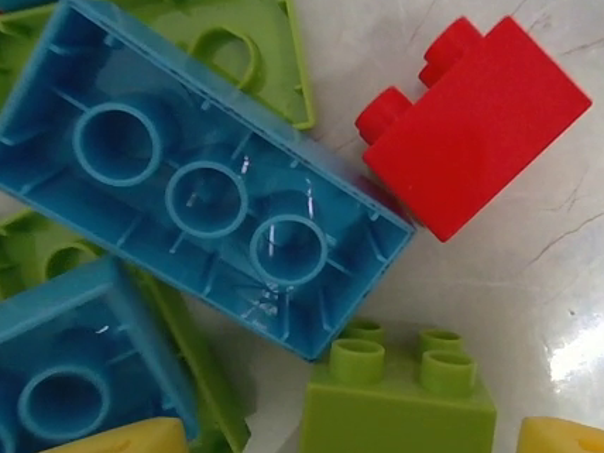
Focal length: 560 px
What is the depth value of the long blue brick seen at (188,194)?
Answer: About 91 mm from the camera.
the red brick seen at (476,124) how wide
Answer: About 32 mm.
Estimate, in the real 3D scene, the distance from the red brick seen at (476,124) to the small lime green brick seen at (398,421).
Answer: It comes to 49 mm.
